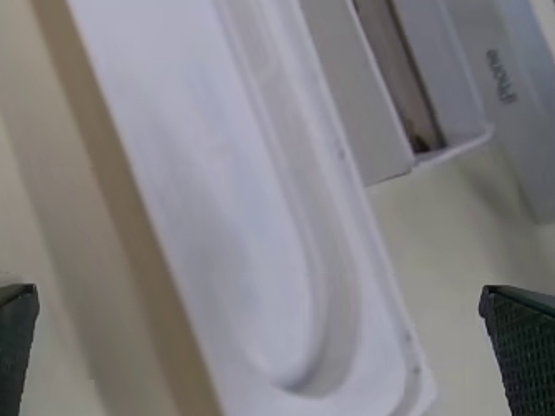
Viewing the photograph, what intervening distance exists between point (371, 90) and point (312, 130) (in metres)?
0.036

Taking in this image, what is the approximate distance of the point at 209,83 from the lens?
15.7 centimetres

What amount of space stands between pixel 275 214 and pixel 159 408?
0.062m

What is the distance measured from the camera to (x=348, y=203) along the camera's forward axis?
0.182 meters

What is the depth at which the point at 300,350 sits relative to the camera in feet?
0.504

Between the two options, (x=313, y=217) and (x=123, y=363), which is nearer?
(x=123, y=363)

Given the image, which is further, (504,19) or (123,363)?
(504,19)

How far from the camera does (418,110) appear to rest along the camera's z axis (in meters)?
0.283

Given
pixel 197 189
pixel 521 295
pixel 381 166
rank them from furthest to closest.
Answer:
pixel 381 166 → pixel 197 189 → pixel 521 295

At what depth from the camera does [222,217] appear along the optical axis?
0.144 m

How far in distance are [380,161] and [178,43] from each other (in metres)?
0.082

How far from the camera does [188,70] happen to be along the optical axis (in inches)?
5.93

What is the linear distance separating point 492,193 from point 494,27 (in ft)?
0.283

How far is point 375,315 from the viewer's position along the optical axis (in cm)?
17.7

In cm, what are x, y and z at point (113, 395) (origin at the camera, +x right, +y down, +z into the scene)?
(-2.9, 3.3, 11.1)

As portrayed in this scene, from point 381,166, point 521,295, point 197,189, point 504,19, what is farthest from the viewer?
point 504,19

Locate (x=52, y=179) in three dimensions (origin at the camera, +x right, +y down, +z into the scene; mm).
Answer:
(-41, -5, 115)

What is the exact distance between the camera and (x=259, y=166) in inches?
6.48

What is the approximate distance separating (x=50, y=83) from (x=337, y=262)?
8.8 centimetres

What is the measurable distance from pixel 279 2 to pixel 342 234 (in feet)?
0.213

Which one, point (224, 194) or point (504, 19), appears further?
point (504, 19)

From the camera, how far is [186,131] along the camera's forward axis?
0.142 metres

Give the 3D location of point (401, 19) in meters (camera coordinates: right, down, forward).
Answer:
(0.050, -0.078, 0.282)
